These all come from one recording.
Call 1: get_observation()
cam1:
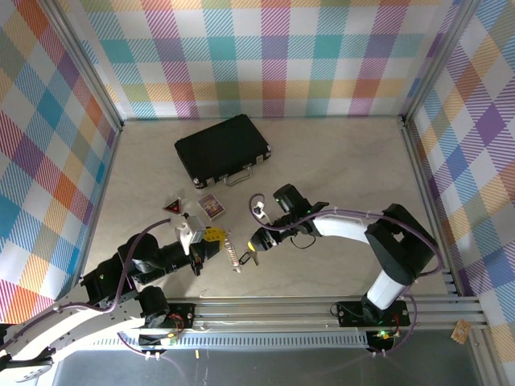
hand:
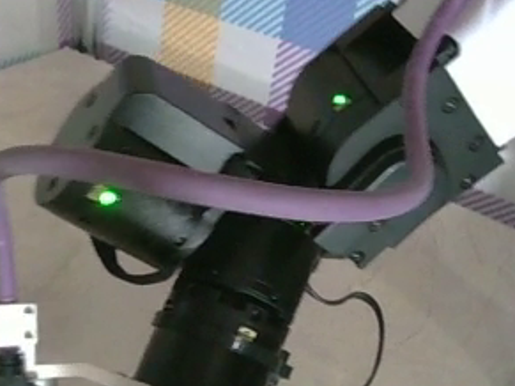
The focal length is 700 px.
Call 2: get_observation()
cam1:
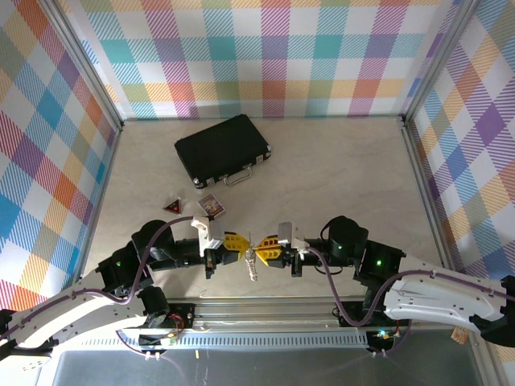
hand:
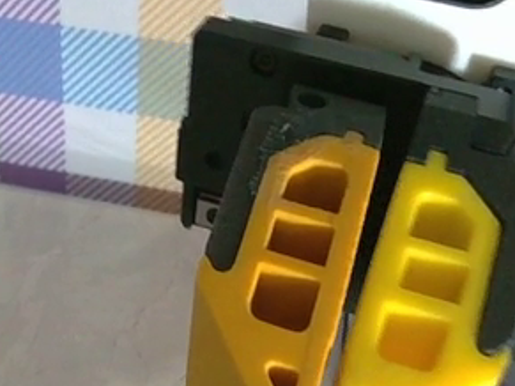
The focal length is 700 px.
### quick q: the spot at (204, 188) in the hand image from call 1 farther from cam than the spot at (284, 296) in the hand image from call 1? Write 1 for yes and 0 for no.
0

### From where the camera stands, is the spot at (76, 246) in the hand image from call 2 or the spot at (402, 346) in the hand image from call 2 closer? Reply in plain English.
Going with the spot at (402, 346) in the hand image from call 2.

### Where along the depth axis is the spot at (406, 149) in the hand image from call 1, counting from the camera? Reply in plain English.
Looks like 23.8 centimeters.

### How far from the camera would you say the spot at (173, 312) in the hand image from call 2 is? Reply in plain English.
It's roughly 60.9 centimeters from the lens.

